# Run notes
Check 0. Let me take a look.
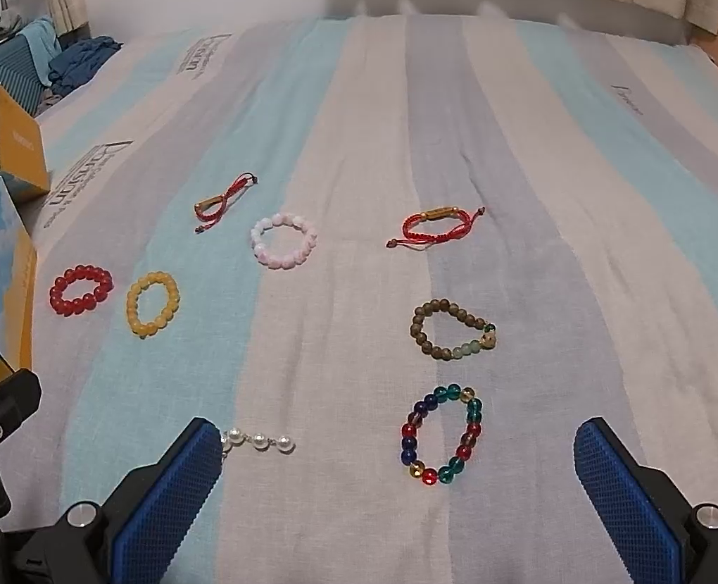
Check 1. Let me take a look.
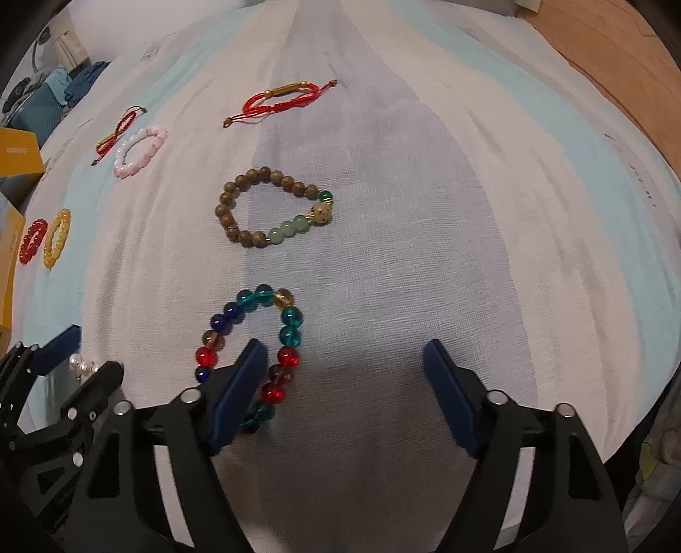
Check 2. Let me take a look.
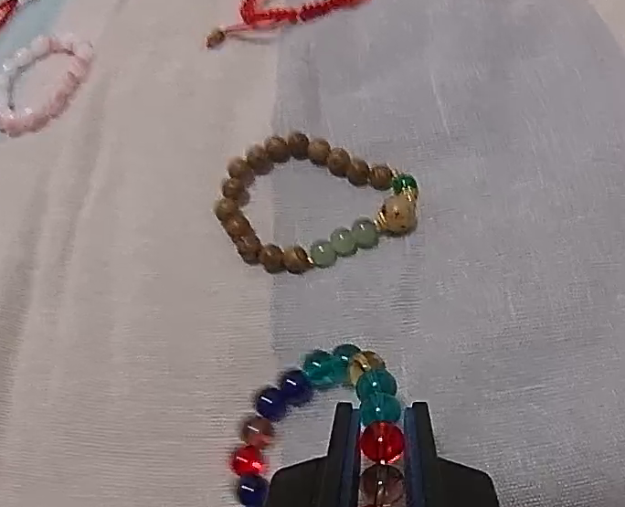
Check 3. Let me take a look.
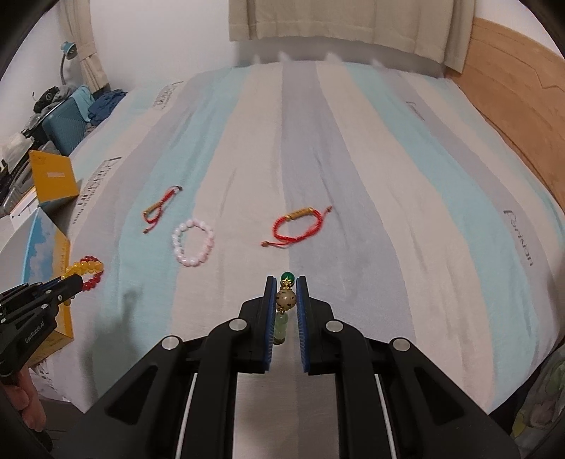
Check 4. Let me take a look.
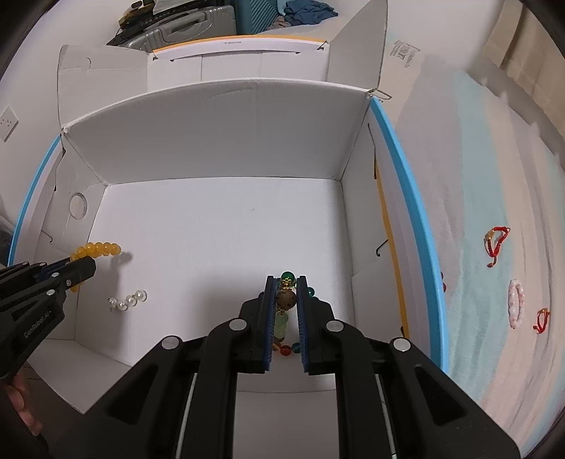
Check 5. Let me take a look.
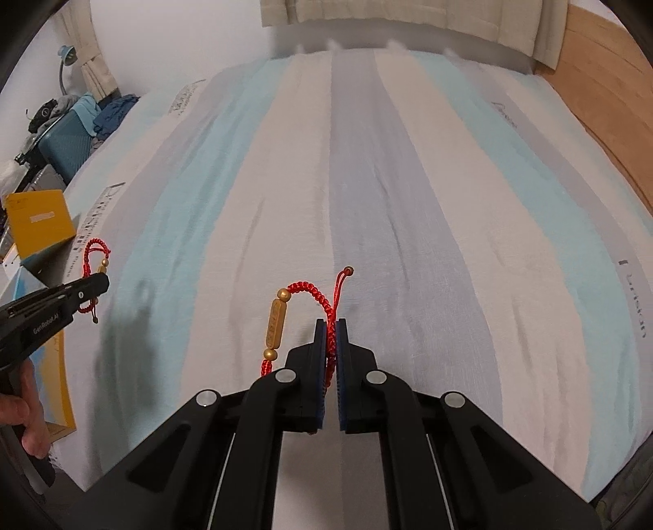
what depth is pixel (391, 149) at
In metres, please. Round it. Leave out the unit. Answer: 0.37
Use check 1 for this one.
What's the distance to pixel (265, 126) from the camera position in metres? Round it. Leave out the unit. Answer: 0.17
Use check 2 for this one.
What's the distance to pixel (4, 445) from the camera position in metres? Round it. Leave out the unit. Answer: 0.17
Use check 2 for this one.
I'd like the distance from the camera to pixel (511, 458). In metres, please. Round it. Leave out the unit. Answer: 0.14
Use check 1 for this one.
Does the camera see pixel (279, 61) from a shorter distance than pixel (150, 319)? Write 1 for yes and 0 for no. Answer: 0
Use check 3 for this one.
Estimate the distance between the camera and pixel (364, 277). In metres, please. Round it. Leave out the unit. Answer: 0.26
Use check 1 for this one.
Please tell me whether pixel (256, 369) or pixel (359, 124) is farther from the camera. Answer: pixel (359, 124)
